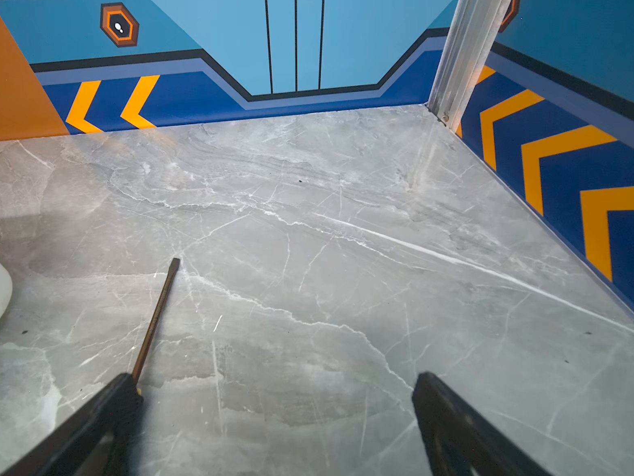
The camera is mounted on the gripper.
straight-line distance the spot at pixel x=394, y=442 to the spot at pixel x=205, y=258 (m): 0.174
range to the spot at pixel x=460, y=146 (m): 0.351
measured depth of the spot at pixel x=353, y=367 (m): 0.176
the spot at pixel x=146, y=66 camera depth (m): 0.345
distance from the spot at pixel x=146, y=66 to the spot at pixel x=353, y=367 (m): 0.428
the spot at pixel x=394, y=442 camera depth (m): 0.154
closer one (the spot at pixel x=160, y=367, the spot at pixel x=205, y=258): spot at pixel x=160, y=367
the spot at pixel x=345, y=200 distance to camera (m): 0.277
